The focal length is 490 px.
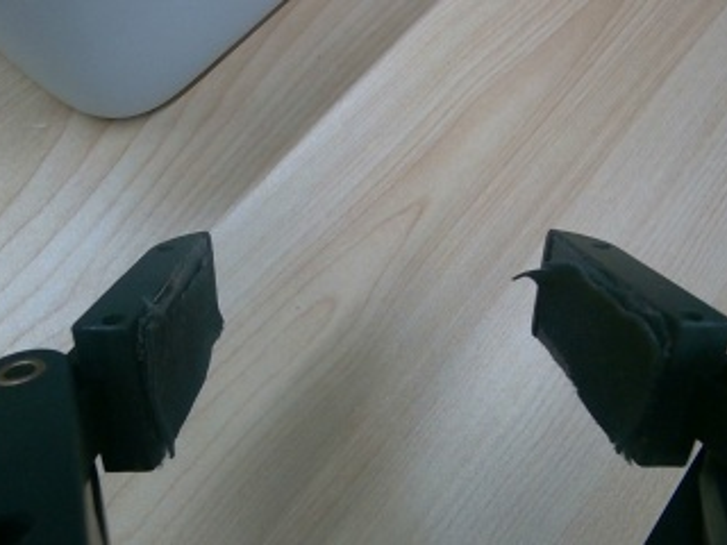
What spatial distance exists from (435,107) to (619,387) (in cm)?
13.8

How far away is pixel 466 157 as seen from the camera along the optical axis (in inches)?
7.38

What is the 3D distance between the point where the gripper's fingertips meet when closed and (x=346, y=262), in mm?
60

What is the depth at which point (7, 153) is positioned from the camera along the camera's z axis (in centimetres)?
16.9

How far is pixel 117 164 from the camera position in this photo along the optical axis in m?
0.172

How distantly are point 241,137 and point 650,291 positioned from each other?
5.71 inches

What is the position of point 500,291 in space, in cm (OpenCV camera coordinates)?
(4.8, 0.7, 17.6)

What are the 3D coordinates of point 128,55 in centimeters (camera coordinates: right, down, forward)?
(-7.1, -6.5, 14.5)

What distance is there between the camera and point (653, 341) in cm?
7.3

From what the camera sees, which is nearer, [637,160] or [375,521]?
[375,521]

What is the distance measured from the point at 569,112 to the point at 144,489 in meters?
0.203

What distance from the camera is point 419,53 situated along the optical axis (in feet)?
0.647

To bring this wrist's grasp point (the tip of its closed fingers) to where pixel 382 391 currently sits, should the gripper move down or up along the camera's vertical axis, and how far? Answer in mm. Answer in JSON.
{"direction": "down", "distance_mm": 32}

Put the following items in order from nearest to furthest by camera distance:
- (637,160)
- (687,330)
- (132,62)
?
(687,330) < (132,62) < (637,160)

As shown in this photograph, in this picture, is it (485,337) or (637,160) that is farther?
(637,160)

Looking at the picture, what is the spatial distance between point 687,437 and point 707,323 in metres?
0.019

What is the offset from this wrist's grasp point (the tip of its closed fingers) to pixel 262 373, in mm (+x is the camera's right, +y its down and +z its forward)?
(-38, 25, 46)

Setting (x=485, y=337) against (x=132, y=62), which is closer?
(x=132, y=62)

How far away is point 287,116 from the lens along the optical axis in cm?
18.4

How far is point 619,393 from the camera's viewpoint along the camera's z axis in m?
0.081

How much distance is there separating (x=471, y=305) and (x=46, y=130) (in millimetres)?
164

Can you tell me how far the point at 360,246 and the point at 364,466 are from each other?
0.073 m

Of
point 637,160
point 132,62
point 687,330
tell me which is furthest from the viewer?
point 637,160

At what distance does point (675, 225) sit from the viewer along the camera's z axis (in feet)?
0.623

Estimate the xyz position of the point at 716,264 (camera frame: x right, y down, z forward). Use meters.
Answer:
(0.131, -0.003, 0.187)

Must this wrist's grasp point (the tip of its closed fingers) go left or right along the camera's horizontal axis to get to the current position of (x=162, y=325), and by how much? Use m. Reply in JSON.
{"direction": "left", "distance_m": 0.036}

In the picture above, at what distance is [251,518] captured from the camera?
0.487 feet
